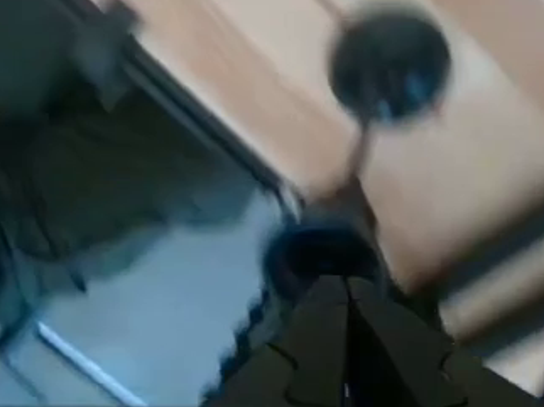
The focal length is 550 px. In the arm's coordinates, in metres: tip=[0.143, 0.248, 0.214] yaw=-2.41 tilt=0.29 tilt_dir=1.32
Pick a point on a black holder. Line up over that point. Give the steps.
Black holder: pixel (380, 70)
Where the gripper would land: (413, 44)
Gap right in the image ≈ -0.016 m
Gap up in the image ≈ -0.015 m
Image right, in the arm's axes = (cos(yaw), sin(yaw)) = (cos(-2.41), sin(-2.41)) = (-0.744, -0.668)
Image up, in the arm's axes = (-sin(yaw), cos(yaw)) = (0.668, -0.744)
Move = gap right * image right + gap up * image up = -0.016 * (-0.744, -0.668) + (-0.015) * (0.668, -0.744) = (0.002, 0.022) m
New position = tip + move = (0.143, 0.248) + (0.002, 0.022) = (0.145, 0.270) m
Length of the move = sqrt(0.002^2 + 0.022^2) = 0.022 m
Already lined up (within 0.02 m)? 0.022 >= 0.02, so no
